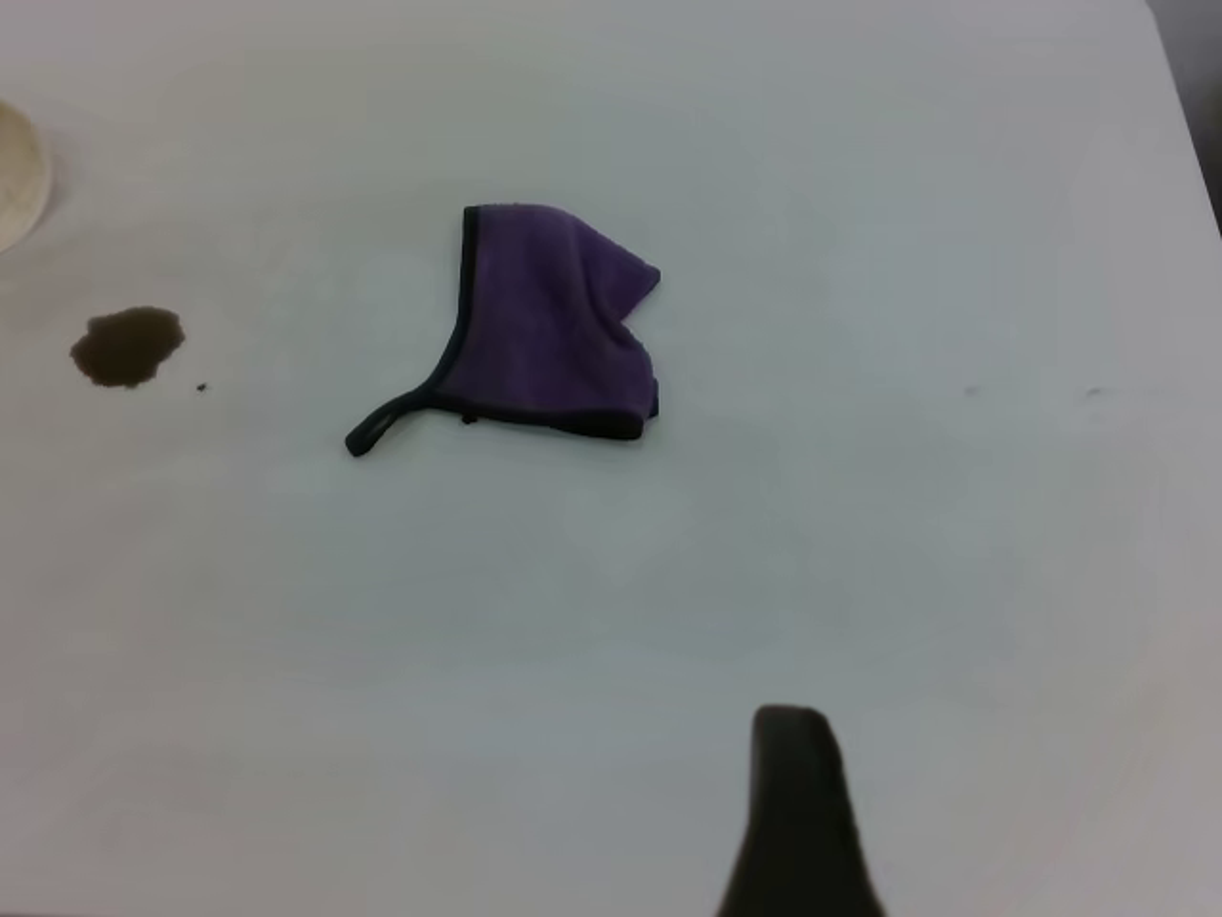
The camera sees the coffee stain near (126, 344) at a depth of 58.5 cm.
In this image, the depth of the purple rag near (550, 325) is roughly 58.3 cm.
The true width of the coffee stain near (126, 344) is 5.3 cm.
